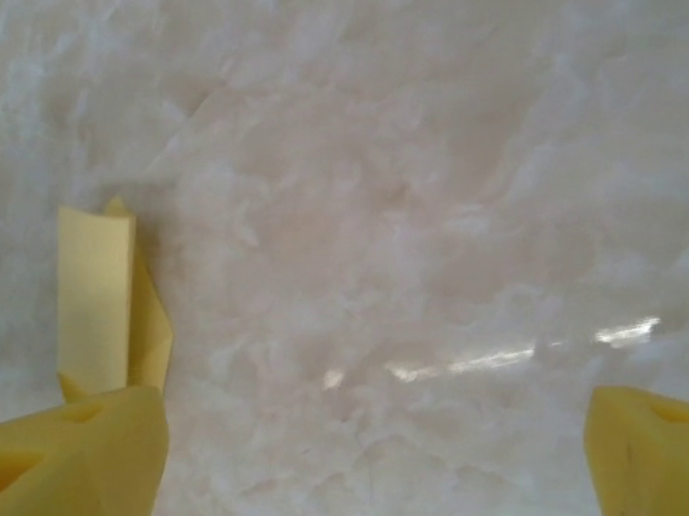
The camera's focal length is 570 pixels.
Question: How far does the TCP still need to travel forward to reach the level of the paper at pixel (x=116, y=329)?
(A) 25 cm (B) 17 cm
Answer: B

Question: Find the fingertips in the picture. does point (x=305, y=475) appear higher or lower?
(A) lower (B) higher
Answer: A

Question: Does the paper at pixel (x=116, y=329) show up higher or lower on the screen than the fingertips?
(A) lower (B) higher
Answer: B

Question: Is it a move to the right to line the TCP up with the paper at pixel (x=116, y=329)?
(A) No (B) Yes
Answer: A

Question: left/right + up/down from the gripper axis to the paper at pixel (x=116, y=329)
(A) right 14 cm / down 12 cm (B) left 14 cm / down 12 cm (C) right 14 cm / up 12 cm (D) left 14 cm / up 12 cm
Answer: B

